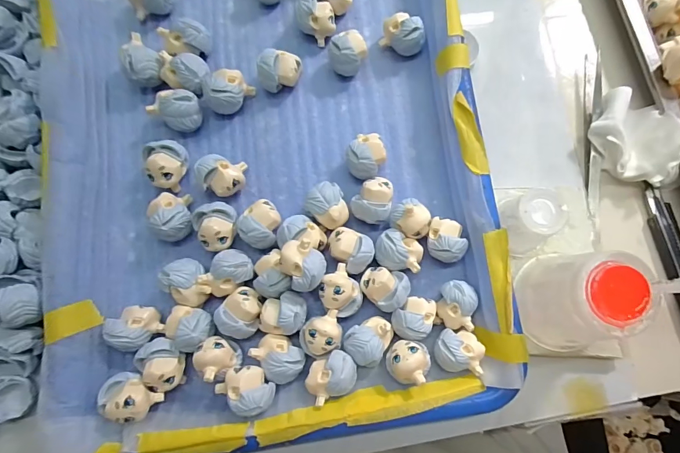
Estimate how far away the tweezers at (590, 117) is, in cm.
26.3
